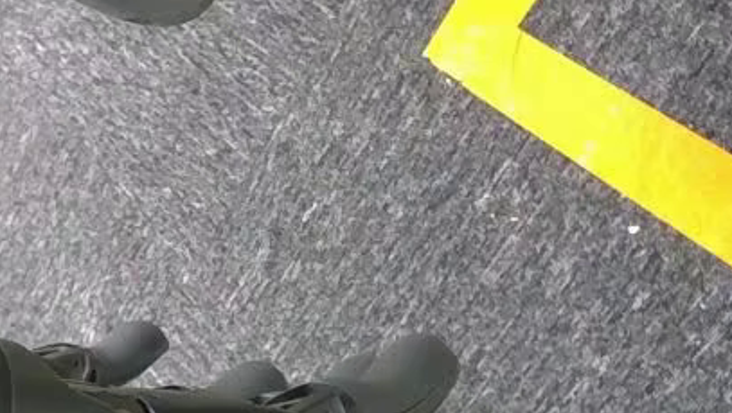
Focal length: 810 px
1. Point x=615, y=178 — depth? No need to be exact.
around 70cm
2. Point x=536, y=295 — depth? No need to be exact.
around 73cm
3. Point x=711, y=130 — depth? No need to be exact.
around 67cm
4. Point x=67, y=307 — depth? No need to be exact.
around 104cm
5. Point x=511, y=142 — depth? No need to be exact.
around 75cm
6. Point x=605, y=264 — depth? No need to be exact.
around 70cm
